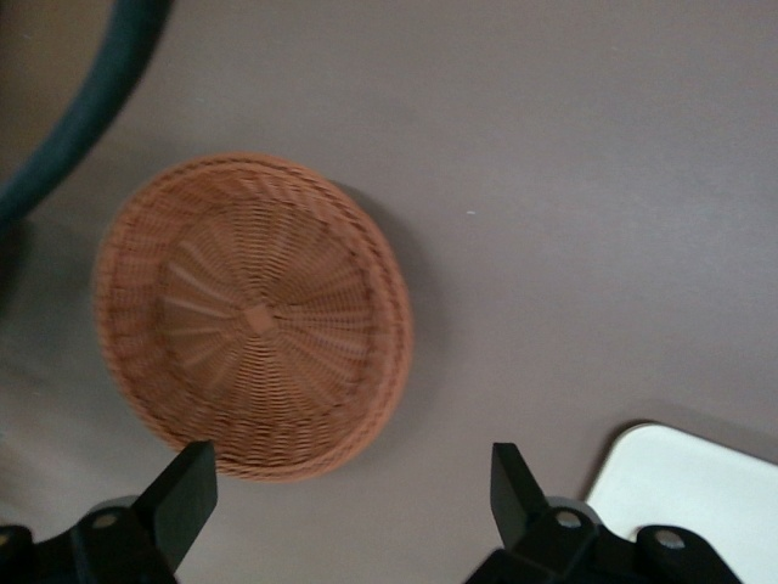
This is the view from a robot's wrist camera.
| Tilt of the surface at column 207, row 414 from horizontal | 49 degrees |
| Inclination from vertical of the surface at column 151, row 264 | 34 degrees |
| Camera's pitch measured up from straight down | 15 degrees |
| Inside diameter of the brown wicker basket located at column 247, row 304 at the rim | 272 mm |
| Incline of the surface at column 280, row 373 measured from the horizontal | 4 degrees |
